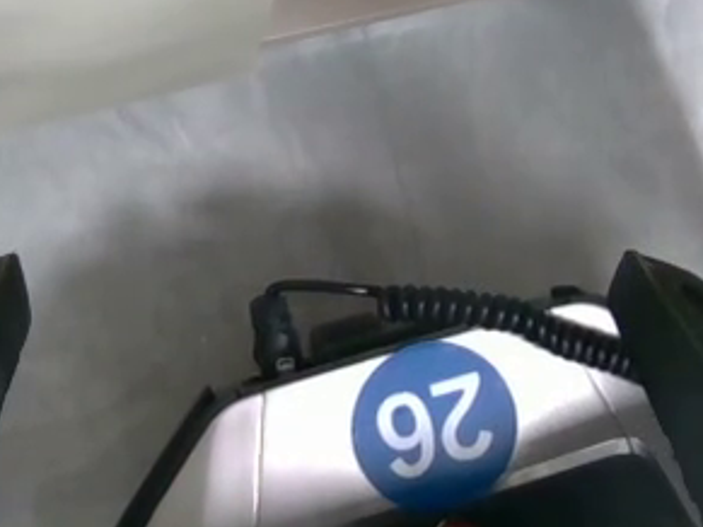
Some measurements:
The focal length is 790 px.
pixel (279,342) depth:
48.5 centimeters
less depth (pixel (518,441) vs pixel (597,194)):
Pixel (518,441)
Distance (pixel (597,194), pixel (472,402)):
34.7 centimeters
